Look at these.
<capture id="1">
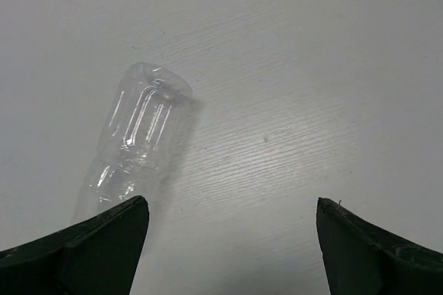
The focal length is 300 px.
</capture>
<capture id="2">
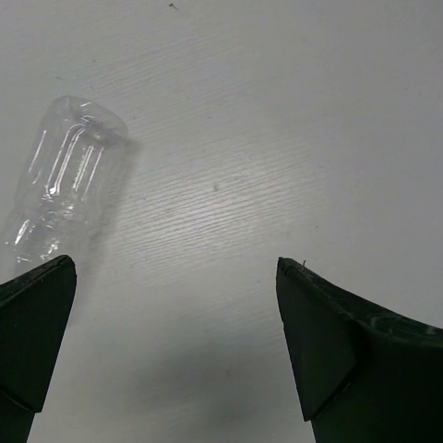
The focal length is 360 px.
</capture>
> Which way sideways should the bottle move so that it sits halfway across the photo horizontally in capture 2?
Right
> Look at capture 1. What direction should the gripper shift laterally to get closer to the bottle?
Left
